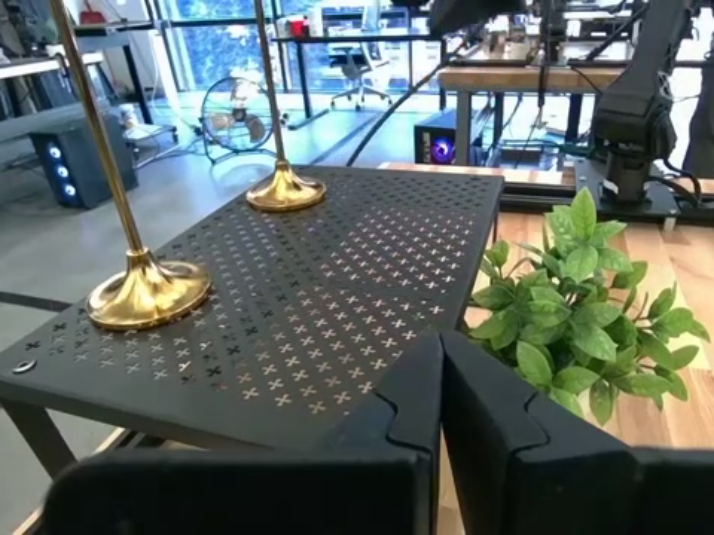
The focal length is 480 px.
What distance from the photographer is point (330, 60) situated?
468.7cm

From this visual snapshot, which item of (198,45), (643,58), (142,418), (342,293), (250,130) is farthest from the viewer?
(198,45)

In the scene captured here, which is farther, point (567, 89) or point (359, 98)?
point (359, 98)

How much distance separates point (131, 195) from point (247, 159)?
96.0cm

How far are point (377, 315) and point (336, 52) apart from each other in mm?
4857

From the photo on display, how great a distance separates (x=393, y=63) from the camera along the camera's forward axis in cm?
472.9

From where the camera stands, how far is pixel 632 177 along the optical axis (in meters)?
0.628

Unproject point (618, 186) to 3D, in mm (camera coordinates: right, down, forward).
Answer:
(364, -113, 641)

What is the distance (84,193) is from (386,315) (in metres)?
3.505

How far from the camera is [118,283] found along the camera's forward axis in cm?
29.4

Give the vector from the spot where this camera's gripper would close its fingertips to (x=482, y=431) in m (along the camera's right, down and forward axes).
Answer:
(-0.001, 0.004, -0.040)

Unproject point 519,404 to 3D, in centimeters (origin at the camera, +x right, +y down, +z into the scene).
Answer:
(2.4, 2.0, 6.7)

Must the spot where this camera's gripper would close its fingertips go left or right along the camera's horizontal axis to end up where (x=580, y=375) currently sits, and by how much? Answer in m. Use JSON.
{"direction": "right", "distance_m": 0.104}

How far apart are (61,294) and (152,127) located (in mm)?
2535

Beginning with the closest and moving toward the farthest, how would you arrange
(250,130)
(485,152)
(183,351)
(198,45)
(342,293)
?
(183,351)
(342,293)
(485,152)
(250,130)
(198,45)

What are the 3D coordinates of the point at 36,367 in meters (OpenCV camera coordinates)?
(-0.153, 0.048, 0.242)

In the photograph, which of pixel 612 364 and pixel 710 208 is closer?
pixel 612 364

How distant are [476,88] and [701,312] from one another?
1539mm

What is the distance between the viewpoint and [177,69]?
497.6 cm

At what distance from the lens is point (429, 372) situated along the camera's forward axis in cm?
8.2

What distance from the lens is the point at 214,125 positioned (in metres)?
4.051

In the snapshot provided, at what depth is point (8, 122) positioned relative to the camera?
9.992 ft

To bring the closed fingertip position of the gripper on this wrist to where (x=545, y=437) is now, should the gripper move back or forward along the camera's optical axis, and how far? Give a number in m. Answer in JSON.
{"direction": "back", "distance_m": 0.050}

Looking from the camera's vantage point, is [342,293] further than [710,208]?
No

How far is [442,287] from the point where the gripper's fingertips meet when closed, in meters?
0.180

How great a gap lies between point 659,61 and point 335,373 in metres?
0.591

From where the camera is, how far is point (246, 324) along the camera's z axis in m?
0.268
